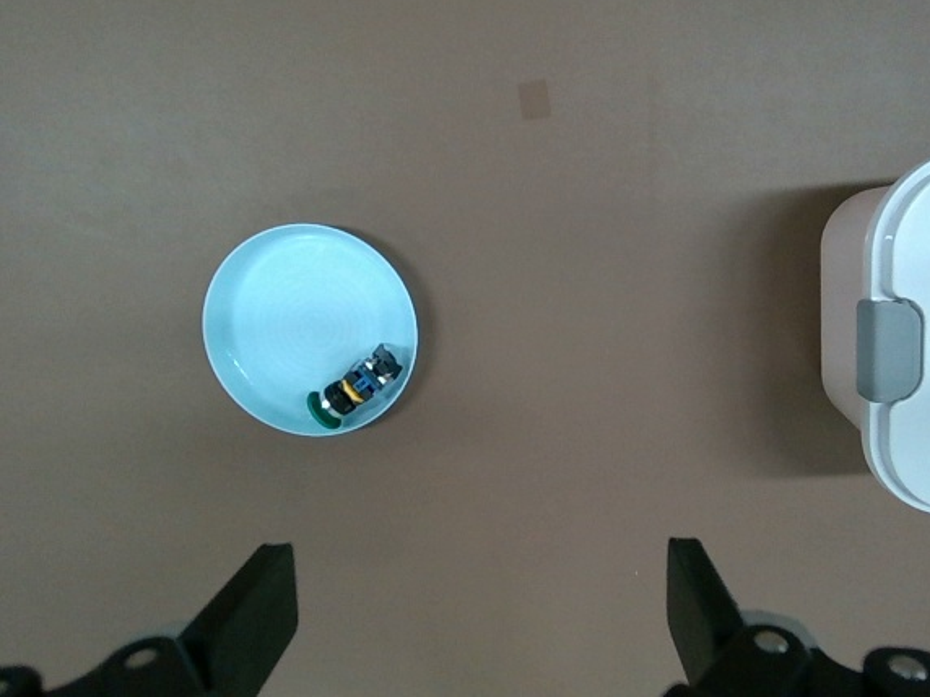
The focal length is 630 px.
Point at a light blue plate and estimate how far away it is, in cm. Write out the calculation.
Position in the image: (304, 299)
Opposite edges: (211, 280), (406, 378)
Size in pixels = √((406 - 211)² + (378 - 280)²) = 218 px
Actual size ≈ 18.4 cm
Depth = focal length · actual size / size in pixels = 630 · 18.4 / 218 = 53.2 cm
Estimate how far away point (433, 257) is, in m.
0.539
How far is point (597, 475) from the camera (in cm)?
56.8
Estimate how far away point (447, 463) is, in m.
0.571
